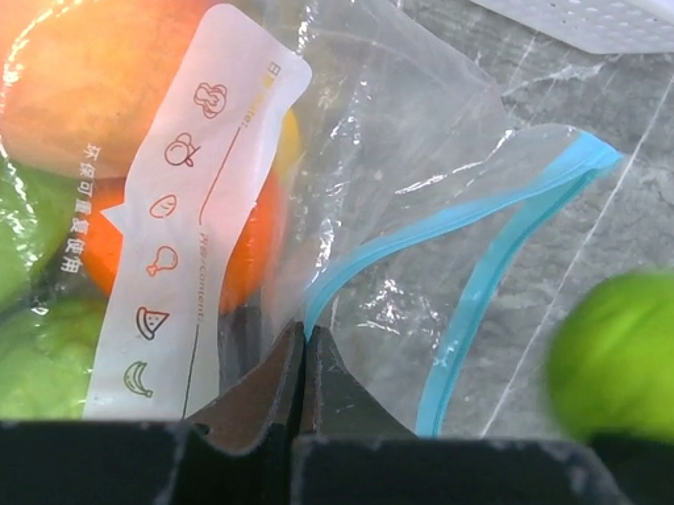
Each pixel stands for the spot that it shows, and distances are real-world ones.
Distance of the spot at pixel [652, 132] relative to the spot at pixel [291, 387]?
About 34.4 cm.
How far into the scene is the spot at pixel [586, 195], counting from the camera?
The spot at pixel [586, 195] sits about 32.2 cm away.
How far is the spot at pixel [432, 192] from me, looking through this camera?
Its depth is about 26.8 cm.
how far away is the spot at pixel [473, 133] from the camera in this shot
Looks like 28.2 cm.
Which is the closer of the two, the spot at pixel [652, 132] or the spot at pixel [466, 410]?
Pretty sure it's the spot at pixel [466, 410].
depth from camera for the spot at pixel [650, 346]
Roughly 13.4 cm.
does the spot at pixel [291, 387] sit further than 7 cm away from the lens
yep
need distance the spot at pixel [650, 346] to the spot at pixel [466, 410]
That's roughly 17.2 cm.
